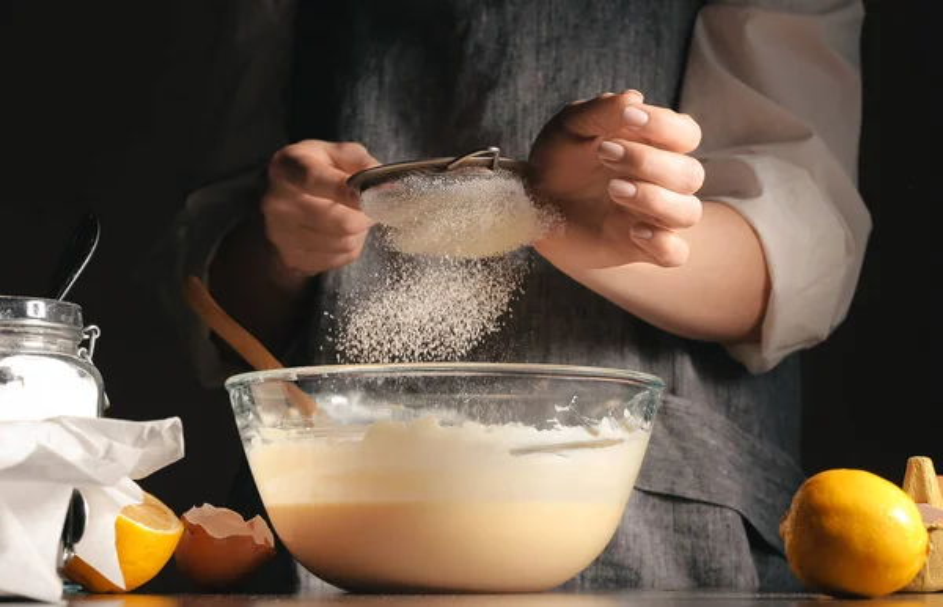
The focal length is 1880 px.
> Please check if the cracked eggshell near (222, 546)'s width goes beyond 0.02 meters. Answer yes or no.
yes
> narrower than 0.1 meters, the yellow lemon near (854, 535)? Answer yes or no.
yes
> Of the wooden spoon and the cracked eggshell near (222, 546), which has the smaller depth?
the cracked eggshell
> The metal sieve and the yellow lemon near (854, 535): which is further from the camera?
the metal sieve
